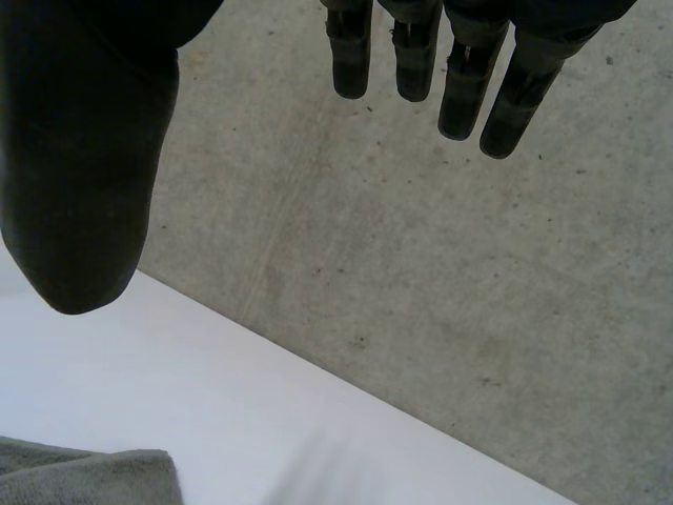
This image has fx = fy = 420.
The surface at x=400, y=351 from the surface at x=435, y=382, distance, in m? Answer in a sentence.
That's roughly 0.073 meters.
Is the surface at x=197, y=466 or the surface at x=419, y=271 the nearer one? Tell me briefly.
Should be the surface at x=197, y=466.
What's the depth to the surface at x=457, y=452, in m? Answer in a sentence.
The depth is 0.613 meters.
